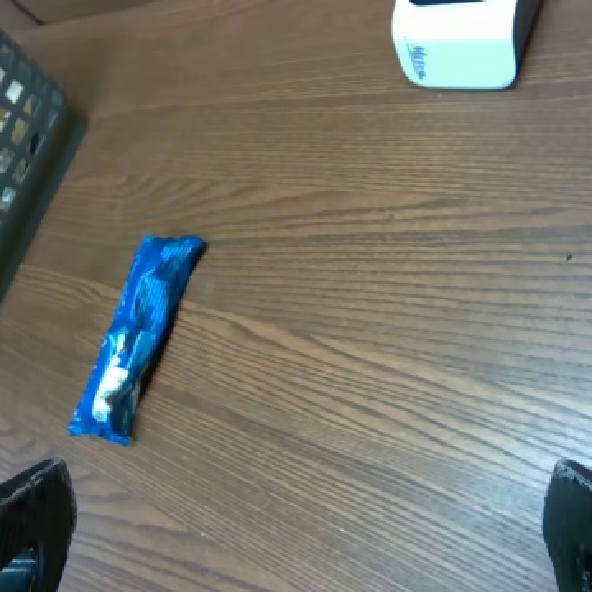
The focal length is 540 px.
### Using the white scanner as the anchor, which vertical direction in the image is the blue packet? Answer up or down.
Down.

### Which direction, right or left, would a robot push the blue packet to get it to the white scanner?
Right.

